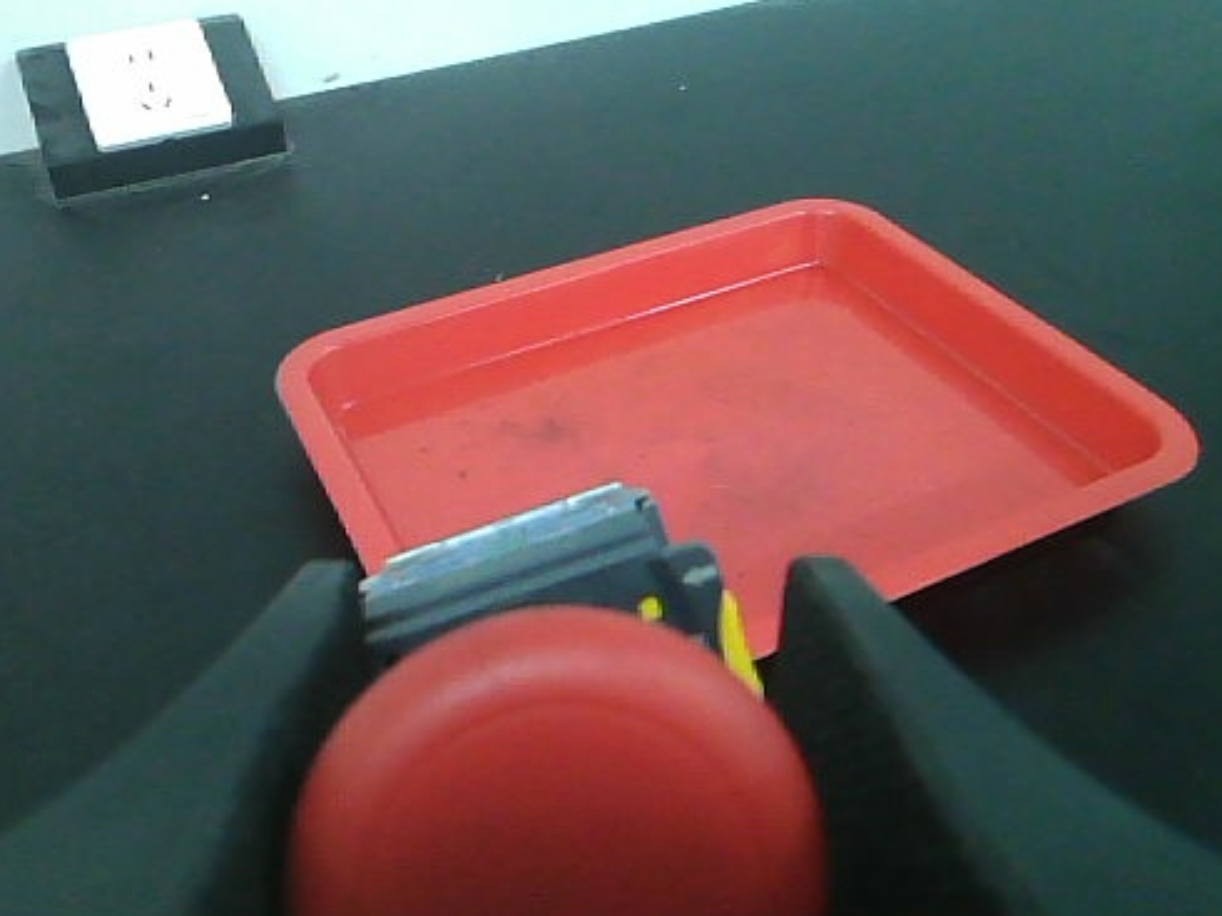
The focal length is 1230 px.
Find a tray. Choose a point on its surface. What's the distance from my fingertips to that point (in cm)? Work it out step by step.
Where the fingertips would meet: pixel (588, 641), depth ≈ 12.0 cm
Tray: pixel (812, 384), depth ≈ 59.1 cm
Ahead = object depth - fingertip depth = 59.1 - 12.0 = 47.1 cm
Right of the fingertips ≈ 10.9 cm
Down from the fingertips ≈ -0.6 cm
Straight-line distance = √(ahead² + right² + down²) = √(47.1² + 10.9² + (-0.6)²) = 48.3 cm
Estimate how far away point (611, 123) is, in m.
0.853
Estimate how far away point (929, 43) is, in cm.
95.8
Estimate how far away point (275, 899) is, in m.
0.067
